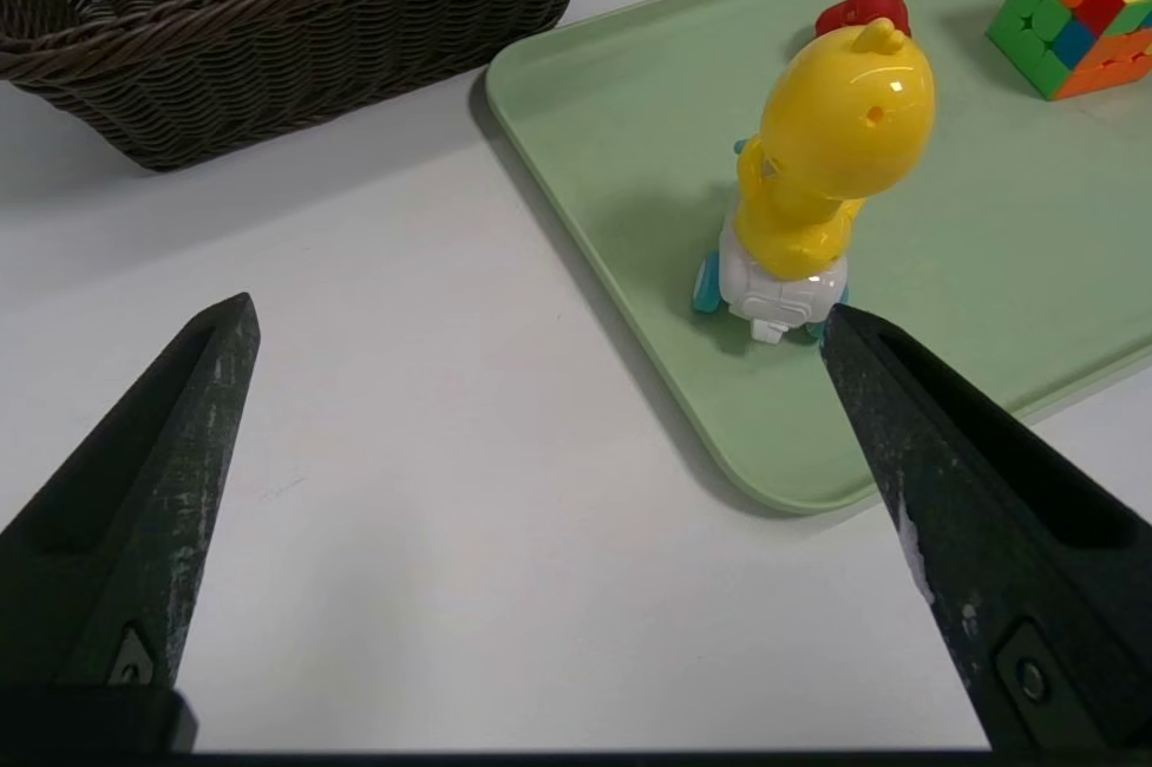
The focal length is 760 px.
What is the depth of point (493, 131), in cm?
37.2
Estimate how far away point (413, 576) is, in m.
0.267
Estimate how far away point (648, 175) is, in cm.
35.3
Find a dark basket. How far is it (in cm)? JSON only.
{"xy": [204, 31], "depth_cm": 27.2}
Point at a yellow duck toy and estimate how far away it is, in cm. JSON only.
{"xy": [835, 149], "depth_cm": 23.2}
